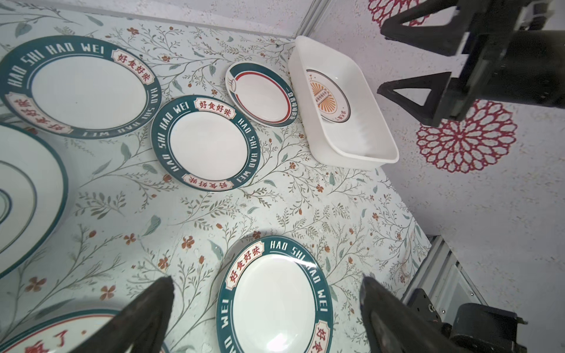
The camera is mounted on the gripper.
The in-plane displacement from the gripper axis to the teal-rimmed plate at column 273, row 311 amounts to 0.7 cm to the right and 20.9 cm down.
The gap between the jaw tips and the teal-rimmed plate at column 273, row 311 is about 23.6 cm.
